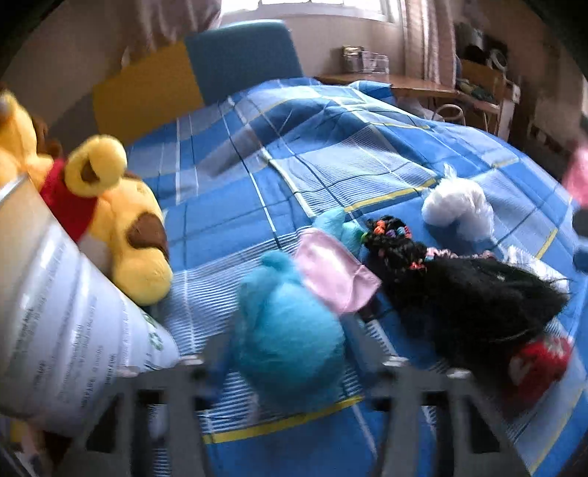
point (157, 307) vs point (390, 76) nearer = point (157, 307)
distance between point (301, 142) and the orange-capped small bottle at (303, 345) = can't see any orange-capped small bottle
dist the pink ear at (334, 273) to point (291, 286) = 42 millimeters
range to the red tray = not in view
